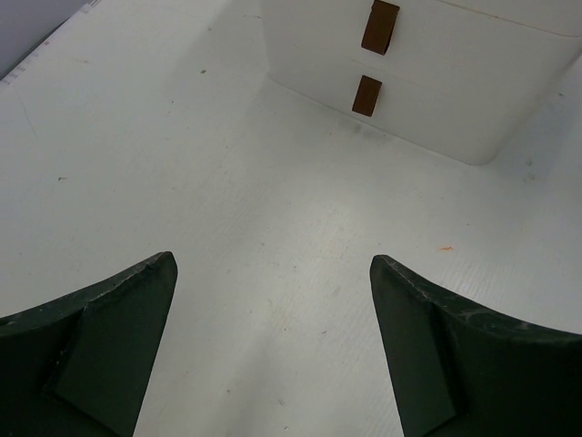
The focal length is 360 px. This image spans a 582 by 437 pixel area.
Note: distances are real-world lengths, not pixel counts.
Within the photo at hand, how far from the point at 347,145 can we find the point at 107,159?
0.874ft

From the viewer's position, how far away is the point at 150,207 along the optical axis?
14.54 inches

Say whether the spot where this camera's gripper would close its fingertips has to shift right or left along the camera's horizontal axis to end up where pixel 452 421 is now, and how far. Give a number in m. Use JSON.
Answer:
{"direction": "right", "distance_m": 0.043}

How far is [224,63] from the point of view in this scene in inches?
17.36

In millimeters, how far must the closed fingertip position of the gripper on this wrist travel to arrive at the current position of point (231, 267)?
195

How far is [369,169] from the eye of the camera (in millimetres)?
368

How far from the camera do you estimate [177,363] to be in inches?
12.13

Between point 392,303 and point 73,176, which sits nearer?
point 392,303

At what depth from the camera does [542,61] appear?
9.56 inches

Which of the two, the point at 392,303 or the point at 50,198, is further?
the point at 50,198

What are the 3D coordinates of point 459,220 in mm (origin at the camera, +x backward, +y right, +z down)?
(-339, 168, -1)

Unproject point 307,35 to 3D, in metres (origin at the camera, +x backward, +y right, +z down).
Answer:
(-0.333, 0.022, -0.174)

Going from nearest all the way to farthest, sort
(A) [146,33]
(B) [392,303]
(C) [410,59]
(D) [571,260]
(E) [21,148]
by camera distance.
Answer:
(B) [392,303], (C) [410,59], (D) [571,260], (E) [21,148], (A) [146,33]

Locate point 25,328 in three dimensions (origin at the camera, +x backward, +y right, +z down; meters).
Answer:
(-0.072, -0.053, 0.022)

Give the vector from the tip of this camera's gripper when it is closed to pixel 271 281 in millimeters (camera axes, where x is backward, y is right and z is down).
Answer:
(-181, -6, 38)

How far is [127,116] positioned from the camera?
1.375ft

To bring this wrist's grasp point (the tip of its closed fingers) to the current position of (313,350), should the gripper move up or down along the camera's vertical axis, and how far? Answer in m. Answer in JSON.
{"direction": "down", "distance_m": 0.093}

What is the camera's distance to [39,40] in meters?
0.499

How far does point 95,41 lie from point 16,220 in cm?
26.3

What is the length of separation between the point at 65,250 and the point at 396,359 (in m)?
0.352

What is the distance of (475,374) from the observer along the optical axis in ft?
0.223

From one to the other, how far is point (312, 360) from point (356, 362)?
36mm

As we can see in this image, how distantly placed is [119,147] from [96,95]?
9.2cm

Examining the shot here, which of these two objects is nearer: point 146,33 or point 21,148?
point 21,148

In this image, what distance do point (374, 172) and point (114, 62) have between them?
14.16 inches

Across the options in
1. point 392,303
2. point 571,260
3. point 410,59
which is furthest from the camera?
point 571,260

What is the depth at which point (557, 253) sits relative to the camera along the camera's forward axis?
32.0cm
